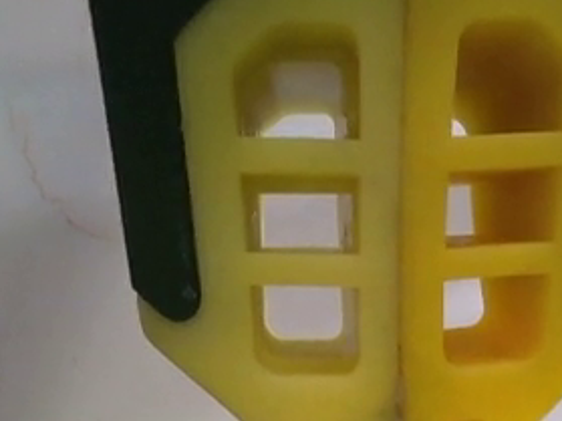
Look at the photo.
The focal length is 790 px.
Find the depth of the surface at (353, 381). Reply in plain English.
Maybe 80 mm.

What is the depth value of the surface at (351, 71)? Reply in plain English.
It's about 72 mm away.

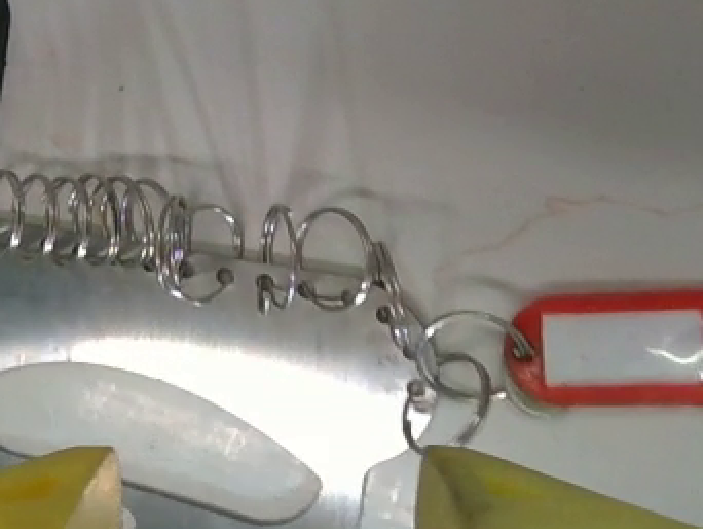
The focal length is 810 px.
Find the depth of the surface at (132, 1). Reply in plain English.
Maybe 185 mm.

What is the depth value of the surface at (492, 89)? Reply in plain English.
It's about 169 mm away.

